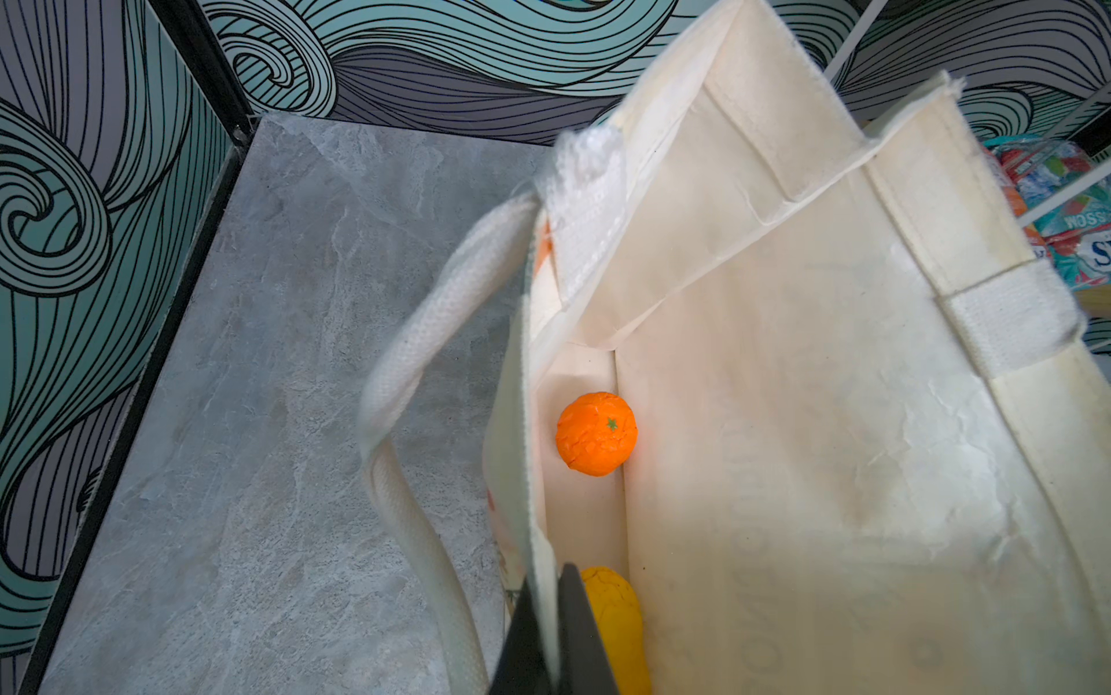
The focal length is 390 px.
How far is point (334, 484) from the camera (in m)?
0.328
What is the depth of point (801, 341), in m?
0.225
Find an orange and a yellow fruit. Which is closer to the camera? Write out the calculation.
Orange: at (596, 430), depth ~ 32.3 cm
Yellow fruit: at (615, 606), depth ~ 28.5 cm
Compare the depths: 28.5 < 32.3
Closer: yellow fruit
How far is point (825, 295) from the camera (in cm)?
20.5
